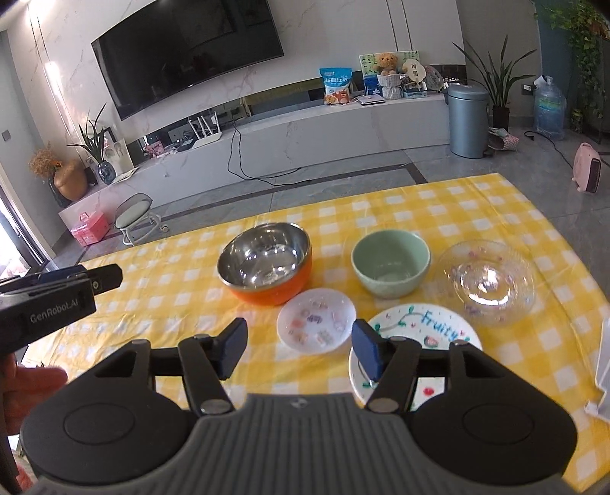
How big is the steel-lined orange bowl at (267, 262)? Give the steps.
Actual span ≈ 12.6 cm
Opposite edges: (216, 264), (312, 264)
Apparent span = 312 − 216 = 96 px
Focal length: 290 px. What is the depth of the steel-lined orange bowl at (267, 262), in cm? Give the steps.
Depth = focal length × actual span ÷ apparent span = 290 × 12.6 ÷ 96 = 38.1 cm
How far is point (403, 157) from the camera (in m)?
1.451
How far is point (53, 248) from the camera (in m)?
1.894
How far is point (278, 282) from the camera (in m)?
0.319
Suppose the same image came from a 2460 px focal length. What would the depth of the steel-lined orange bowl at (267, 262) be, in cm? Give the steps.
Depth = focal length × actual span ÷ apparent span = 2460 × 12.6 ÷ 96 = 322.9 cm
